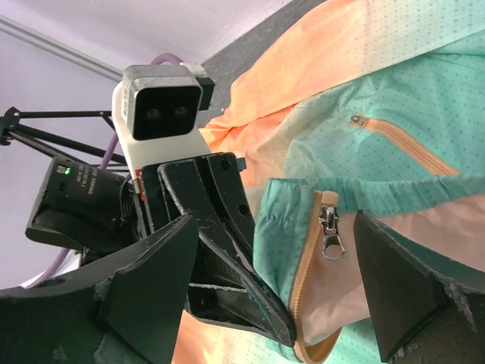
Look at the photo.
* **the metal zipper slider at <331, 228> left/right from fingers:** Right: 2.8 cm
